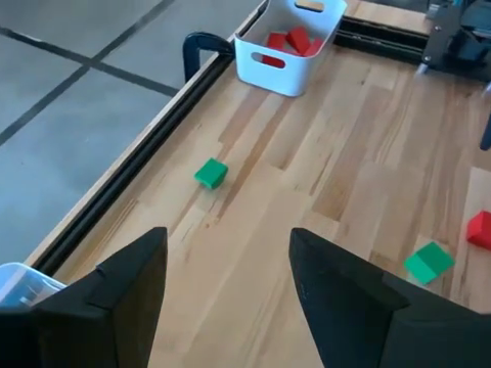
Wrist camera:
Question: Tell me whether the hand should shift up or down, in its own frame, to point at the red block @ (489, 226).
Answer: down

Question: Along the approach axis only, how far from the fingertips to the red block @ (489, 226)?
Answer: ~24.3 cm

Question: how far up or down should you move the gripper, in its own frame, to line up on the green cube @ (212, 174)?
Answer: 8.2 cm down

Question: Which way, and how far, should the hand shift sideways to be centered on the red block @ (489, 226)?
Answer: 31.7 cm right

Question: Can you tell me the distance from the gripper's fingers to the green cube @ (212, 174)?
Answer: ~34.3 cm

